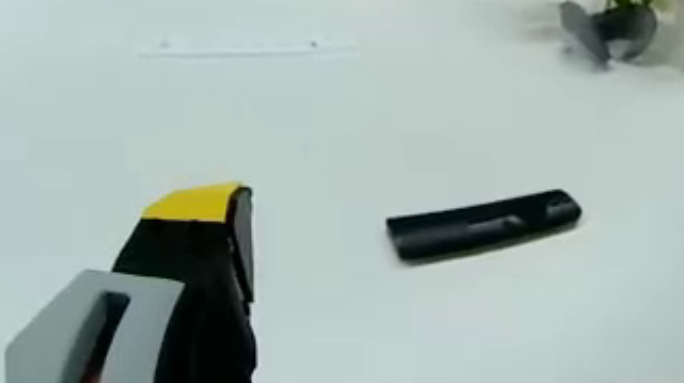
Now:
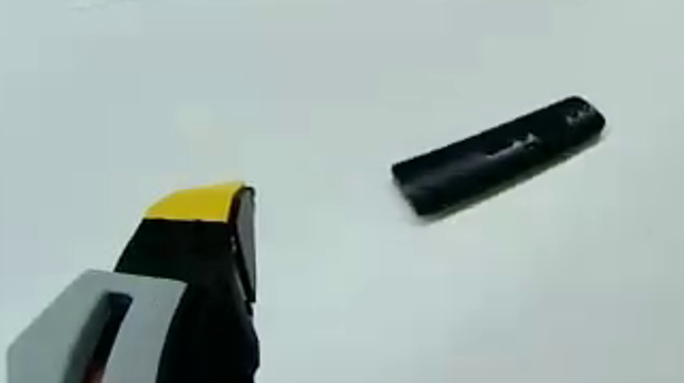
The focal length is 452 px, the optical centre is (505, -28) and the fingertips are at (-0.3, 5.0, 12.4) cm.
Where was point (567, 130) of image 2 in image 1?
[547, 216]
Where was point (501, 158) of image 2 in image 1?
[485, 230]
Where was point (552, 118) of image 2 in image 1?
[535, 204]
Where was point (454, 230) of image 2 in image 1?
[438, 283]
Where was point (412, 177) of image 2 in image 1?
[404, 232]
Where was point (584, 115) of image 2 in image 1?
[564, 206]
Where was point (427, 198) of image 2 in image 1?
[415, 252]
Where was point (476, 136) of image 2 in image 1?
[465, 208]
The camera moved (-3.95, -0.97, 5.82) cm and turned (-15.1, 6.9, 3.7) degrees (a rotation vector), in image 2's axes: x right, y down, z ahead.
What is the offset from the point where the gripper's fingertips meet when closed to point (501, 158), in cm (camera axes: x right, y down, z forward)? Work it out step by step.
In image 1: (485, 230)
Lens distortion: too large to triangulate
Depth ≈ 25.7 cm
Right of the camera ≈ -0.2 cm
Down from the camera ≈ 11.2 cm
Offset = (right, down, depth) − fingertips = (-0.2, 11.2, 25.7) − (-0.3, 5.0, 12.4) = (0.1, 6.2, 13.3) cm
Would the fingertips close on that exact spot? no
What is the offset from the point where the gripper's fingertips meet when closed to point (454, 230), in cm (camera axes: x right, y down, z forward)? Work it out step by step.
In image 1: (438, 283)
Lens distortion: too large to triangulate
Depth ≈ 21.9 cm
Right of the camera ≈ -2.8 cm
Down from the camera ≈ 14.2 cm
Offset = (right, down, depth) − fingertips = (-2.8, 14.2, 21.9) − (-0.3, 5.0, 12.4) = (-2.5, 9.2, 9.5) cm
Would the fingertips close on that exact spot? no
